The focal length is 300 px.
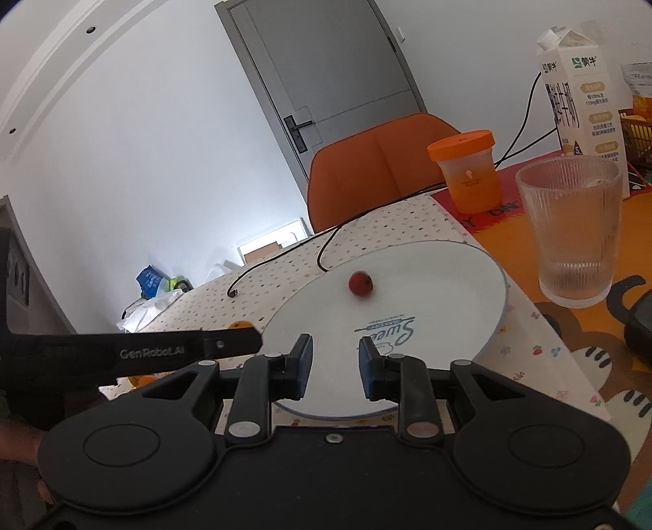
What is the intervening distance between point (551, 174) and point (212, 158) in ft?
6.146

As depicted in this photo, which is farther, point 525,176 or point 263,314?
point 263,314

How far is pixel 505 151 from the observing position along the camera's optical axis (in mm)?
973

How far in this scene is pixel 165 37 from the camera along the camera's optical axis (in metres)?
1.325

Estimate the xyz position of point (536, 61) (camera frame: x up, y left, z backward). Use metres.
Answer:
(0.568, -0.550, -0.545)

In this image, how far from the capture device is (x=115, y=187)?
67.87 inches

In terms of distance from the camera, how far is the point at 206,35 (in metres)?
1.356

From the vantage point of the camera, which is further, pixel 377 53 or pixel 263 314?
pixel 377 53

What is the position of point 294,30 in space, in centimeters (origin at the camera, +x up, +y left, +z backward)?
(141.1, 24.1, -137.6)

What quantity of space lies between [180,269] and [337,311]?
2013 millimetres

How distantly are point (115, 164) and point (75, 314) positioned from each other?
1.597 metres

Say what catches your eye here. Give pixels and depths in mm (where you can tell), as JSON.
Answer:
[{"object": "ribbed glass", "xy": [575, 232]}, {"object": "small red fruit", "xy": [361, 282], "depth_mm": 301}, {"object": "milk carton", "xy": [579, 90]}, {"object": "orange-lidded jar", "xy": [469, 175], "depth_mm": 376}]

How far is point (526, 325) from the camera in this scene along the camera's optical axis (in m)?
0.187

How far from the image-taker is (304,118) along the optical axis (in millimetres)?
1602

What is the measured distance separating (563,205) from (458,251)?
0.387 ft

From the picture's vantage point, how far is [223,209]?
1.828 metres

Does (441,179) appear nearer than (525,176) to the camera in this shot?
No

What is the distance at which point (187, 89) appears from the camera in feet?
4.938
